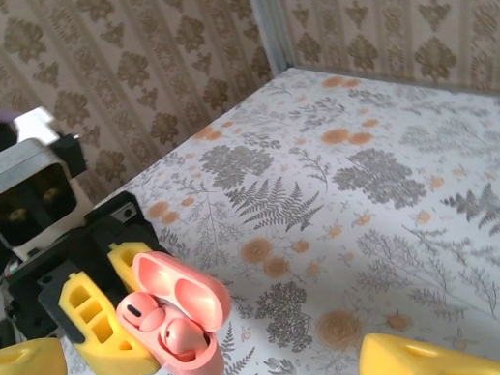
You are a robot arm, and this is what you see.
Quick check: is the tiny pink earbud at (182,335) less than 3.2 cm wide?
yes
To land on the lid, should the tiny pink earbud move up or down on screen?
up
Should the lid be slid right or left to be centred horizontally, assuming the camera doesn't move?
right
